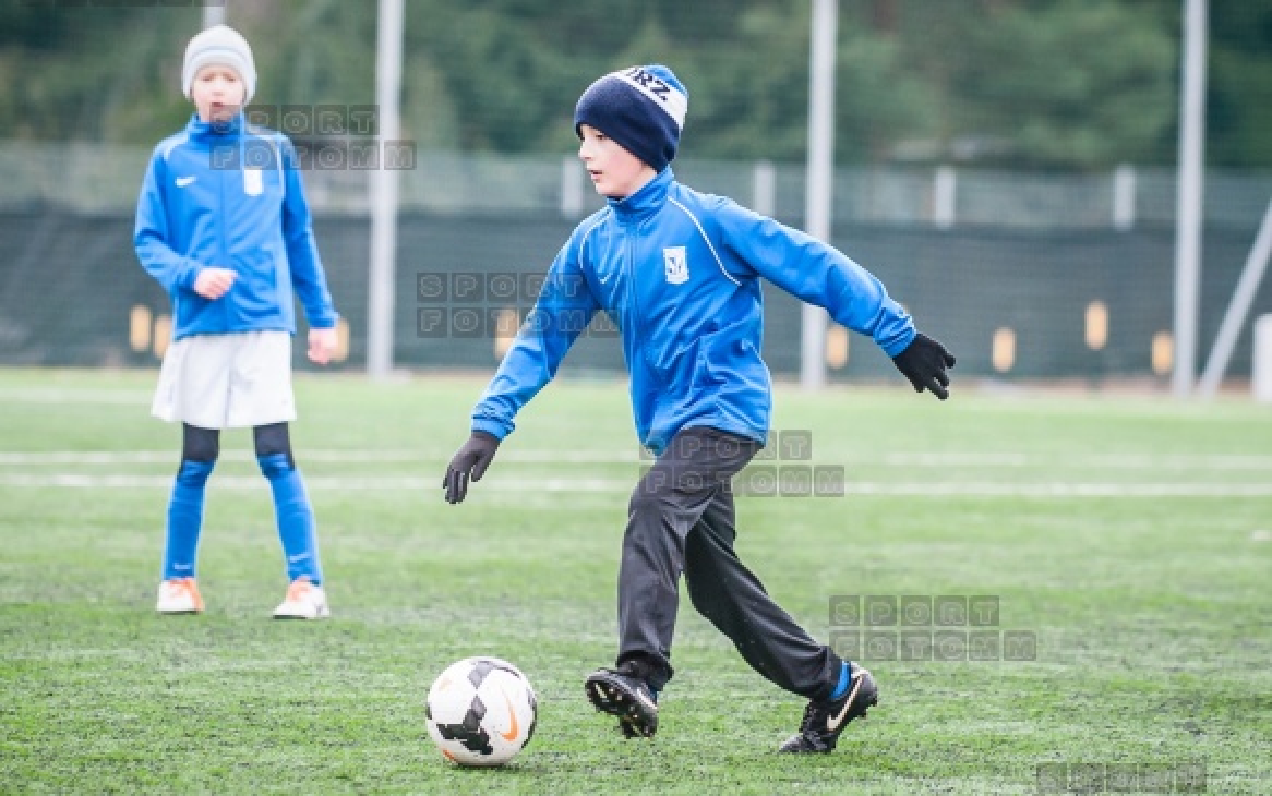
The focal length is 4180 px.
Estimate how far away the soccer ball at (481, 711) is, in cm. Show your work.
Opposite edges: (425, 711), (537, 711)
True size ≈ 26.1 cm
Size in pixels = 537 − 425 = 112 px
Distance = focal length × true size / size in pixels = 4180 × 26.1 / 112 = 974.1 cm
